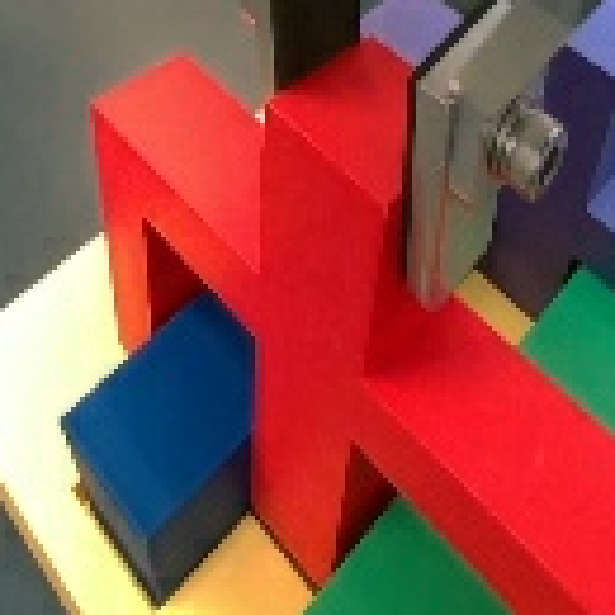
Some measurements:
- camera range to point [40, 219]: 0.341m
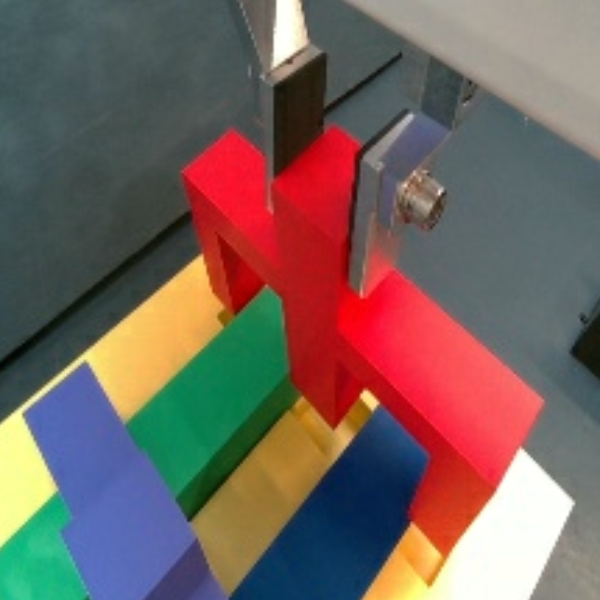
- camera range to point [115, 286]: 0.338m
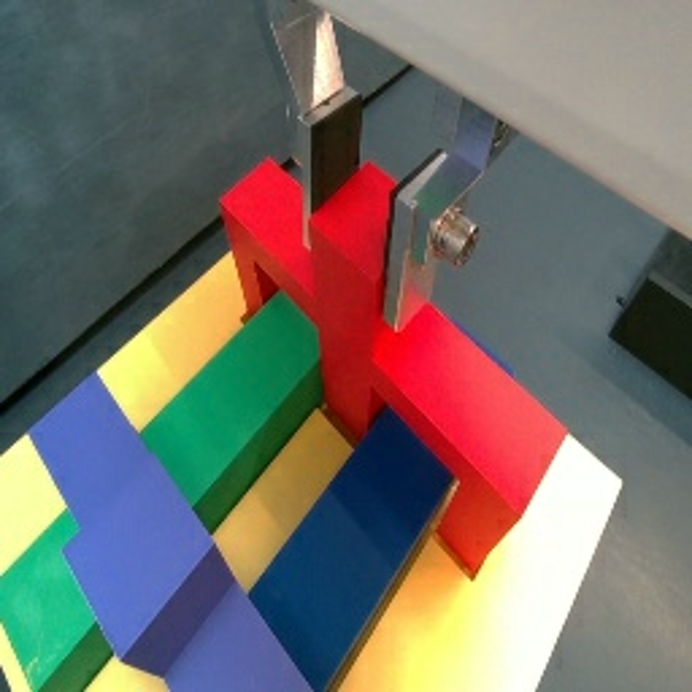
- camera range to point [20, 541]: 0.189m
